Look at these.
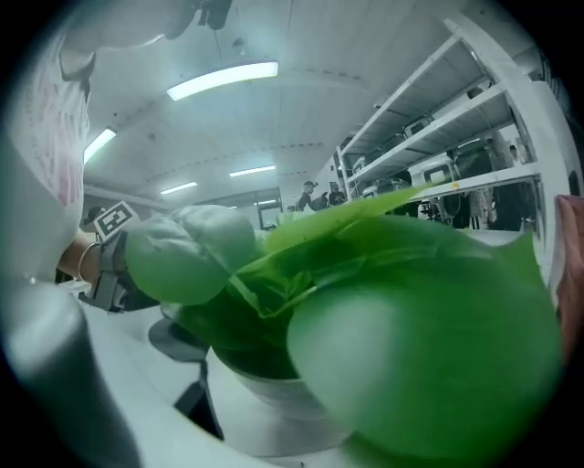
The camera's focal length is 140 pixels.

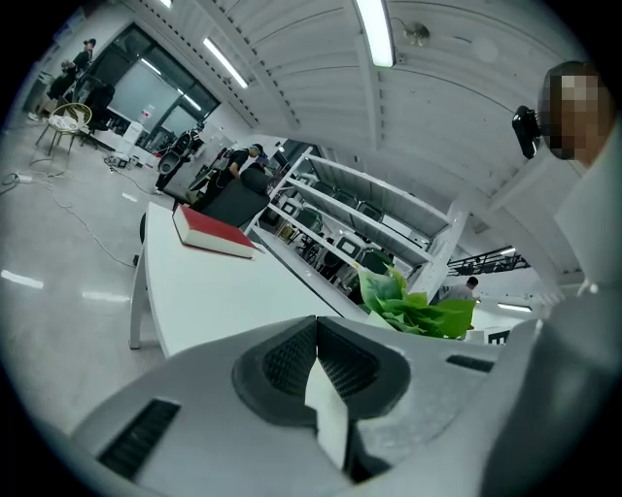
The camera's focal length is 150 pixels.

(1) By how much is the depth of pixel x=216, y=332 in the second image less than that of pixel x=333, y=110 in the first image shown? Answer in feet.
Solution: 5.7
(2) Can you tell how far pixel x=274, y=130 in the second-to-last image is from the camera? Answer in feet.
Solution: 7.6
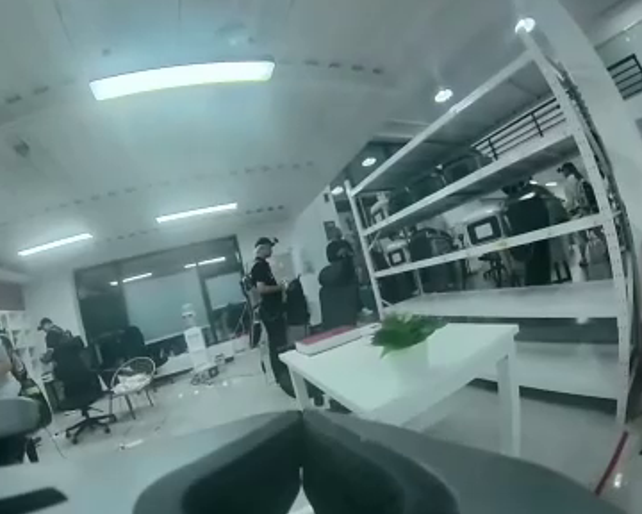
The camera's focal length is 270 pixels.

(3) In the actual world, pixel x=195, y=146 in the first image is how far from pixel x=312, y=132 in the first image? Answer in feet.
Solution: 8.0
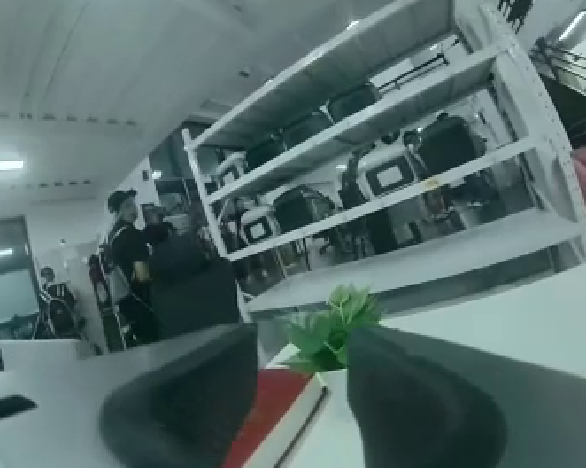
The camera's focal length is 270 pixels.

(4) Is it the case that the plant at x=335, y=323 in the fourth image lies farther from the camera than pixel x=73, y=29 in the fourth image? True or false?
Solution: false
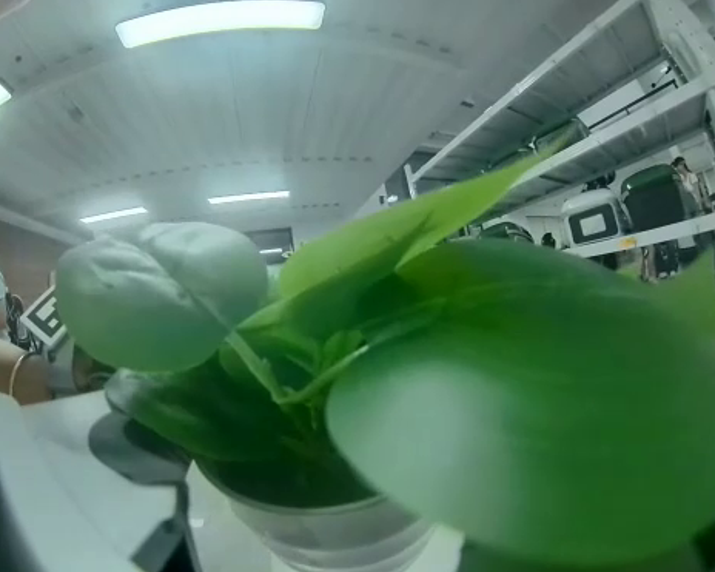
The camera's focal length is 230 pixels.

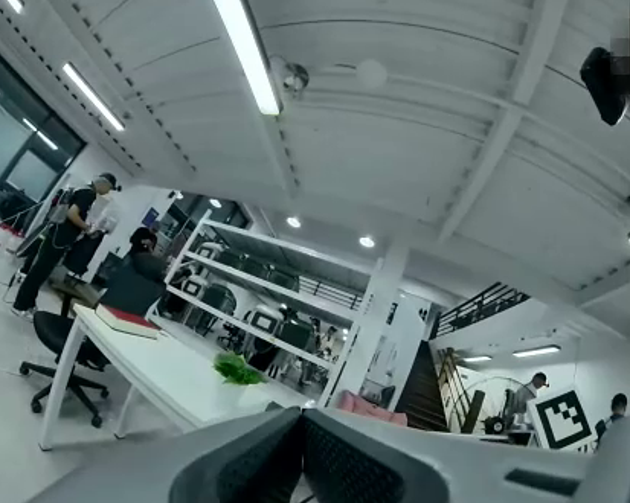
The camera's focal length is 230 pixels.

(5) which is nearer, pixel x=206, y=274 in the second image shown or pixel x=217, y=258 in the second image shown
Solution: pixel x=206, y=274 in the second image shown
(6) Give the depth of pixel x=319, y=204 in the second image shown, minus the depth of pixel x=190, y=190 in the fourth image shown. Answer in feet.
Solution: -11.3
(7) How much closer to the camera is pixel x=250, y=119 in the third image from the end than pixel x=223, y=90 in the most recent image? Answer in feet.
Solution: 1.1
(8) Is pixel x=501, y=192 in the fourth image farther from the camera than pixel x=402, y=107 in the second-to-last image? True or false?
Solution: true
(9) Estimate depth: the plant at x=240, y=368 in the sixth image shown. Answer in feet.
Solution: 2.0
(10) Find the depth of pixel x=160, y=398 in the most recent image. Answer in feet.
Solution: 1.5
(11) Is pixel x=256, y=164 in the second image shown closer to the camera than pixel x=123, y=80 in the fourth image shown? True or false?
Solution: false
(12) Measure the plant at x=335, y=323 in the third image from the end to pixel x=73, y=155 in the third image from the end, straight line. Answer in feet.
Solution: 12.5
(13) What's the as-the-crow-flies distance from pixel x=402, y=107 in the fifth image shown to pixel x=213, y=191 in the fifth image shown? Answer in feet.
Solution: 9.6
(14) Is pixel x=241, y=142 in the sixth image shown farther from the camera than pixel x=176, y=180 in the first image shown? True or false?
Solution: false
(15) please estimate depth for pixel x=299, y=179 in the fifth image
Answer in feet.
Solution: 10.8
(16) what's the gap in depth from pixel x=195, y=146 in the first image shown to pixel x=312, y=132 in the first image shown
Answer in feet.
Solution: 1.3
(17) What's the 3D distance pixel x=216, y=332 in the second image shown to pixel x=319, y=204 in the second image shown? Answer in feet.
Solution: 6.4
